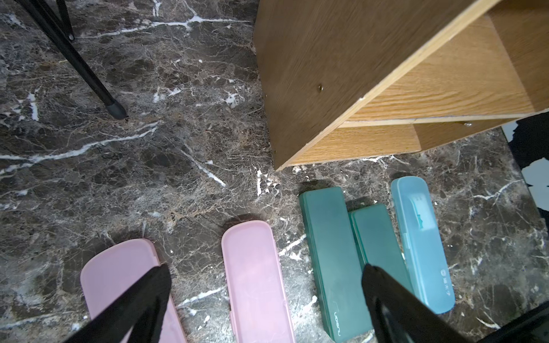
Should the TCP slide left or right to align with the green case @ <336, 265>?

The green case @ <336, 265> lies to the gripper's right.

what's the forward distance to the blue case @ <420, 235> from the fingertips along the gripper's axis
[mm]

The fingertips would come level with the blue case @ <420, 235> after a forward move of 191 millimetres.

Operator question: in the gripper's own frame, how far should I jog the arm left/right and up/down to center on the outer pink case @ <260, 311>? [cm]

In the end effector's frame, pointing the fingers straight at the outer pink case @ <260, 311> calls for a shift of 1.2 centimetres left and 18.4 centimetres down.

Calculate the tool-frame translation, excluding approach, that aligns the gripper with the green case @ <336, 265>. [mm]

To center the green case @ <336, 265> on the tool axis, the gripper moves 98 millimetres right and 161 millimetres down.

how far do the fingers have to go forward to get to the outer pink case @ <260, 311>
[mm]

Only counting the approach direction, the outer pink case @ <260, 311> is forward of the fingertip plane by 82 millimetres.

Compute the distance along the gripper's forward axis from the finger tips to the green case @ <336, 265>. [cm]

Counting only the direction the gripper points, the green case @ <336, 265> is ahead of the jaw tips by 12.9 centimetres.

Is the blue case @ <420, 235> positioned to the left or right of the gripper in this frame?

The blue case @ <420, 235> lies to the gripper's right.

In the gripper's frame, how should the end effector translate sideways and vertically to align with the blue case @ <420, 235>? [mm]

In the tool frame, pointing the fingers straight at the blue case @ <420, 235> calls for a shift of 268 millimetres right and 168 millimetres down.

